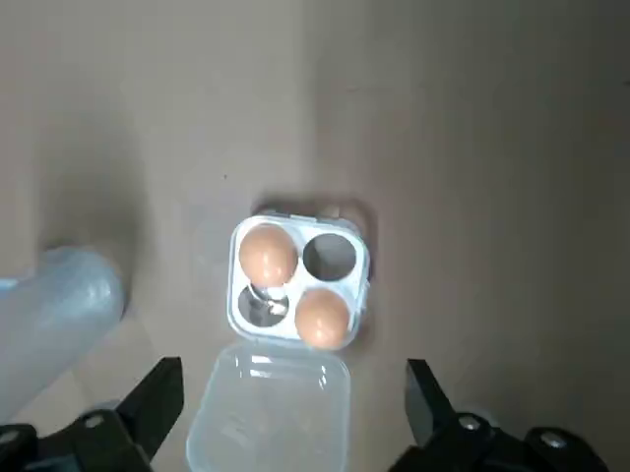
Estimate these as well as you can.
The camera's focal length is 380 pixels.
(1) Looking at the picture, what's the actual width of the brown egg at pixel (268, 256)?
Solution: About 4.1 cm, judging by the image.
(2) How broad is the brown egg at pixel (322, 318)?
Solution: The brown egg at pixel (322, 318): about 4.0 cm.
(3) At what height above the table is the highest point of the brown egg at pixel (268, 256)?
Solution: Its top is 5.9 cm up.
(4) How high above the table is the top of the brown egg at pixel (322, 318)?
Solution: Its top is 5.6 cm up.
